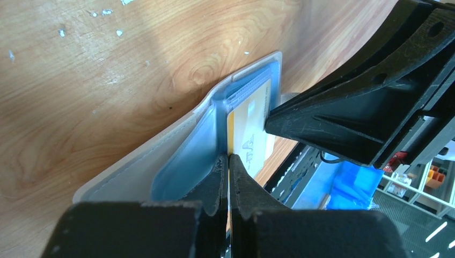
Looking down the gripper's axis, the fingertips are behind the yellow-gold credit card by 0.019 m.
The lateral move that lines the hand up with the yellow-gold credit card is 0.012 m right.
